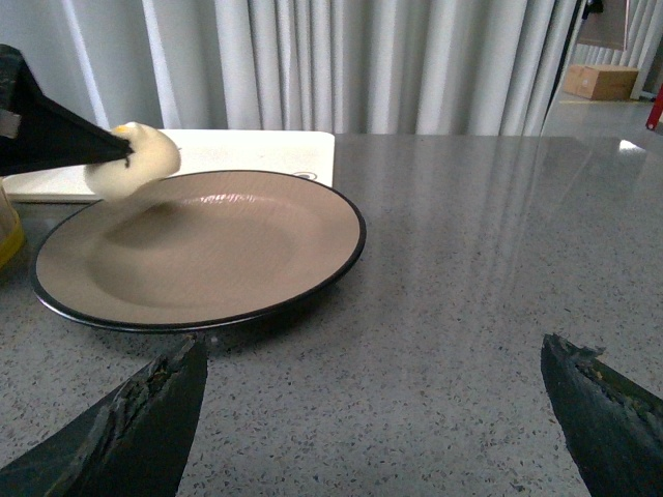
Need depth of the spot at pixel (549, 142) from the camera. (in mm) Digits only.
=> 677
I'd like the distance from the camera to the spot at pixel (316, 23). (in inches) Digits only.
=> 24
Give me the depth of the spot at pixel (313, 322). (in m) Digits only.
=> 0.28
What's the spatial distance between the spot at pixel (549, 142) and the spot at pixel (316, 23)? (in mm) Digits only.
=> 421
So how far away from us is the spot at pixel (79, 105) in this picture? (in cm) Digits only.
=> 74
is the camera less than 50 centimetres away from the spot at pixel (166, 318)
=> yes
